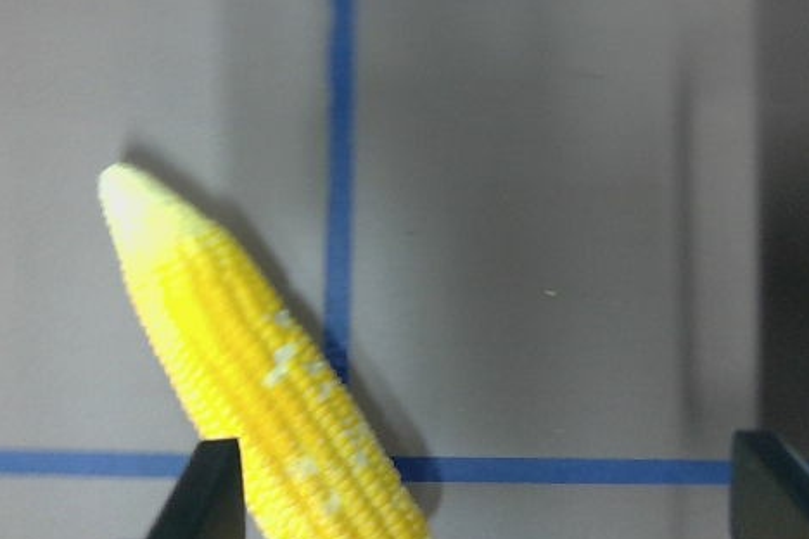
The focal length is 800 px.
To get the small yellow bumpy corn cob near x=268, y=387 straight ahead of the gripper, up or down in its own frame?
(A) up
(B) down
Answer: B
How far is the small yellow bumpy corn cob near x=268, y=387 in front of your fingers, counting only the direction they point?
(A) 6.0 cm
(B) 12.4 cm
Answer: B
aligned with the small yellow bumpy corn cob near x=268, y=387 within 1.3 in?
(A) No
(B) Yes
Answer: A
